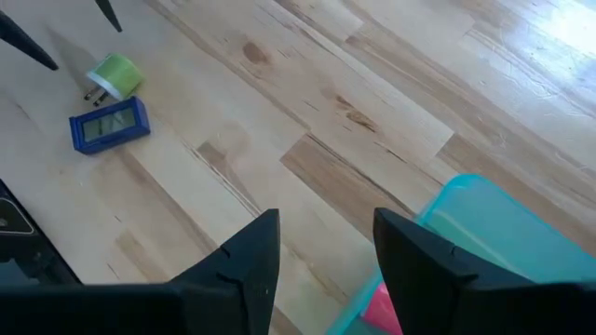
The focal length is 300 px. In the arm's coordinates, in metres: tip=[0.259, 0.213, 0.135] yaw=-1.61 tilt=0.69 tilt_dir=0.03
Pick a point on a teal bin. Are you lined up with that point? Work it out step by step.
Teal bin: pixel (472, 214)
Spot straight below the gripper: (326, 248)
Error right in the image ≈ 0.124 m
Error up in the image ≈ 0.028 m
Image right, in the arm's axes = (cos(yaw), sin(yaw)) = (cos(-1.61), sin(-1.61)) = (-0.039, -0.999)
Image up, in the arm's axes = (-sin(yaw), cos(yaw)) = (0.999, -0.039)
Move = error right × image right + error up × image up = 0.124 × (-0.039, -0.999) + 0.028 × (0.999, -0.039) = (0.023, -0.125) m
Goal = tip + move = (0.259, 0.213) + (0.023, -0.125) = (0.282, 0.088) m
Length of the move = √(0.023² + (-0.125)²) = 0.127 m
Lined up (within 0.02 m)? 0.127 ≥ 0.02, so no
